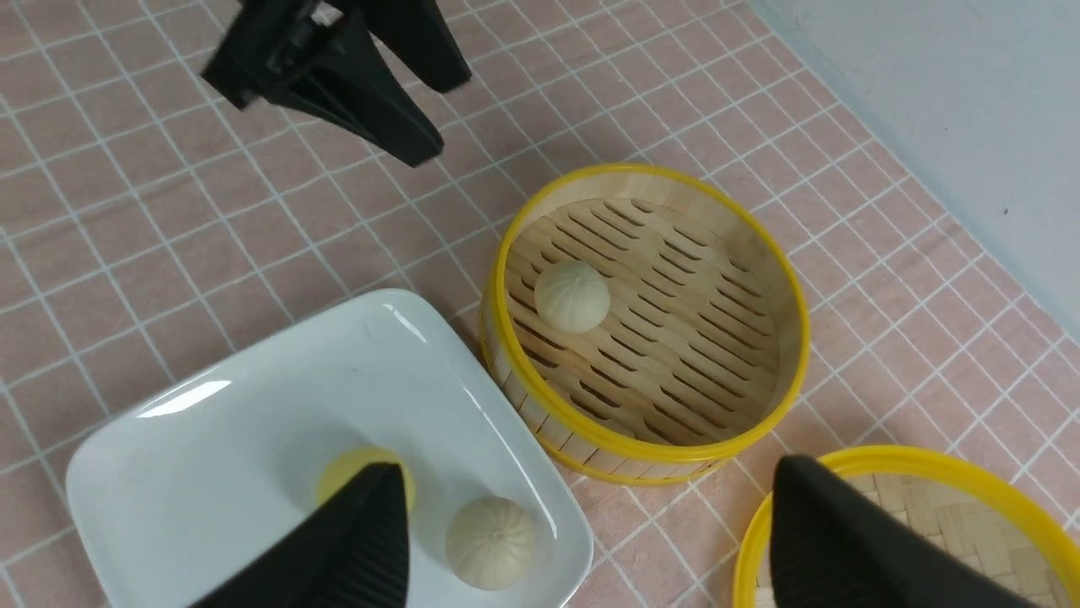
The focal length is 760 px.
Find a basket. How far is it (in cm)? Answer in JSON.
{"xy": [646, 398], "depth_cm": 52.2}
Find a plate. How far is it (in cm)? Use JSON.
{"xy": [192, 475], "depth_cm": 45.3}
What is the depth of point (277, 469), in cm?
46.6
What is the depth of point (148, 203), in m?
0.537
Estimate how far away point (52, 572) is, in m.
0.418
